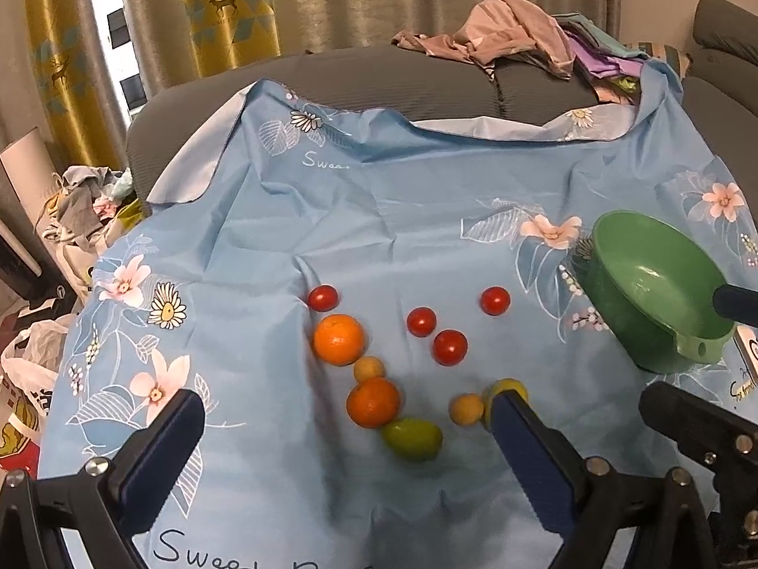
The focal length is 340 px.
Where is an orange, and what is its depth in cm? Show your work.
Location: (339, 339)
Edges: (313, 340), (365, 340)
Apparent size = 365 - 313 = 52 px
Actual size ~ 4.5 cm
Depth = focal length * actual size / apparent size = 340 * 4.5 / 52 = 29.4 cm
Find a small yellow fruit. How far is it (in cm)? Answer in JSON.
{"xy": [367, 367], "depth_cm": 27.9}
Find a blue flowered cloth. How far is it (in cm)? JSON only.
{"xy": [295, 537], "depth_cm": 19.7}
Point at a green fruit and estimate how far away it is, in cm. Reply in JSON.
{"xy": [414, 438], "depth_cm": 22.7}
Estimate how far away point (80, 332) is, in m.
0.353
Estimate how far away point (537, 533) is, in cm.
16.8
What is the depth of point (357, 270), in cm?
38.3
